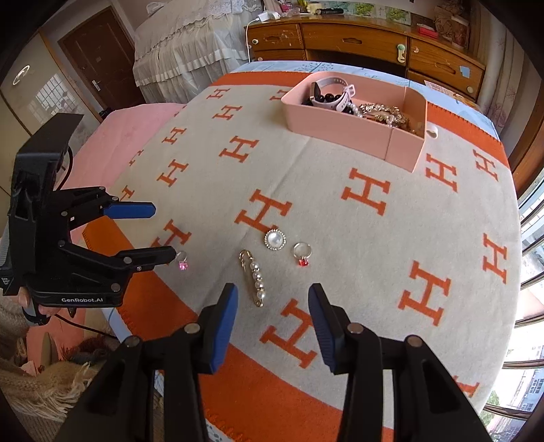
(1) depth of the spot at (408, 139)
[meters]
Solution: I'd say 0.159 m.
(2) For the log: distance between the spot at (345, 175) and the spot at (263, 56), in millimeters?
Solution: My estimate is 1148 mm.
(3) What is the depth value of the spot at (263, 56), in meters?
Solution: About 0.855 m.
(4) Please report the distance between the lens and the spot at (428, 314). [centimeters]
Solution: About 13.0 cm from the camera.
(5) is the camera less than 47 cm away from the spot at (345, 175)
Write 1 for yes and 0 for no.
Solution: 1
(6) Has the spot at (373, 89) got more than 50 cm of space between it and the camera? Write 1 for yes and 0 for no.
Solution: 0
